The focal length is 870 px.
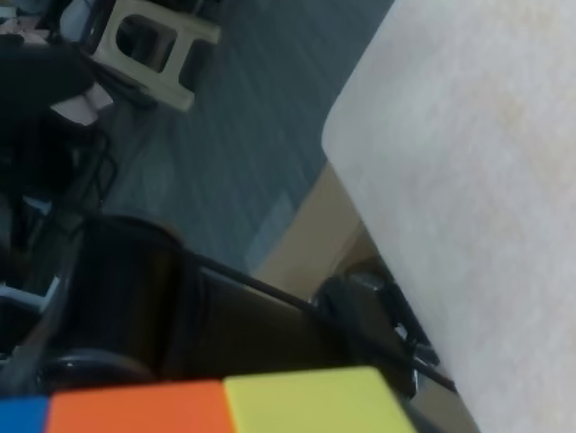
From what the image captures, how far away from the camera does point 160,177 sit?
10.053ft

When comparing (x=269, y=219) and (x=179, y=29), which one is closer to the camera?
(x=269, y=219)

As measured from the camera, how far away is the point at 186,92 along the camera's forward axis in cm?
305.3

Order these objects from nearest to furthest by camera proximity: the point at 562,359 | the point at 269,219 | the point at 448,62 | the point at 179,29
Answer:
the point at 562,359, the point at 448,62, the point at 269,219, the point at 179,29

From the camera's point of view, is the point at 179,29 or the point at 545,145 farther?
the point at 179,29

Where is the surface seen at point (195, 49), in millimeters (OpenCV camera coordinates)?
(-326, -586, 3109)

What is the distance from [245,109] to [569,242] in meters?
2.182

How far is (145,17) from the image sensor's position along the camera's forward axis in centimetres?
292.5

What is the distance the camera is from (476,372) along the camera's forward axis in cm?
40.8

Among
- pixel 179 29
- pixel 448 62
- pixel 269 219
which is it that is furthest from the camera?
pixel 179 29

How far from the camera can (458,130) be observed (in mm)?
480

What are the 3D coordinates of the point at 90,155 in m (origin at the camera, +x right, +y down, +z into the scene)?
(-0.864, -0.268, 3.870)

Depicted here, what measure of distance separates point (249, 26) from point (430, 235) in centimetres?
235.9

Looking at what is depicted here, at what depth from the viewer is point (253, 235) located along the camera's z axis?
2.182m

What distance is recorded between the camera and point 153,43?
3118mm

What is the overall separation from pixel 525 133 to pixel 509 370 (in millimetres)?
121

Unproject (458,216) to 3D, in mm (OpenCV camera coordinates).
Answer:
(89, 0, 456)

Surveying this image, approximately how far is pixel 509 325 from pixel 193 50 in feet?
9.280

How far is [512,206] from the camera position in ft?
1.402

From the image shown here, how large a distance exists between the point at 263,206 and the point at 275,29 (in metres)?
0.612

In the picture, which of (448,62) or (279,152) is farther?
(279,152)

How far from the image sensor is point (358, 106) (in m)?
0.586

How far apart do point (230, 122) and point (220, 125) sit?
0.078 meters
